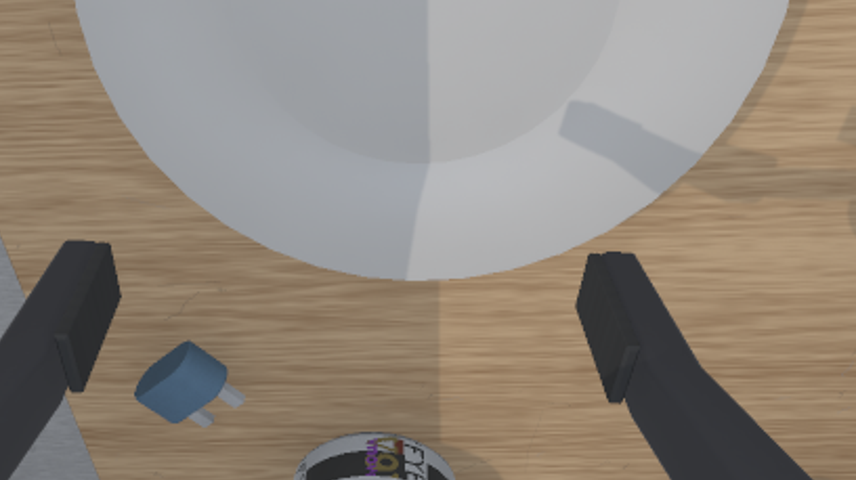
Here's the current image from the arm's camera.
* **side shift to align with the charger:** Left: 3.0 inches
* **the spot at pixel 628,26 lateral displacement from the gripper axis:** Right: 3.6 inches
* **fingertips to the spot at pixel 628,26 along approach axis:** 5.1 inches
